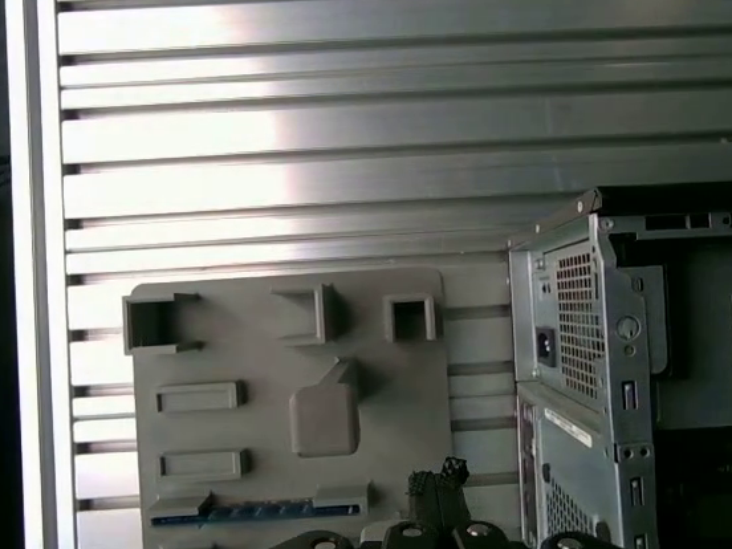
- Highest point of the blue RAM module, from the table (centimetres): 3
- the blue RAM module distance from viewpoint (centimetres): 35
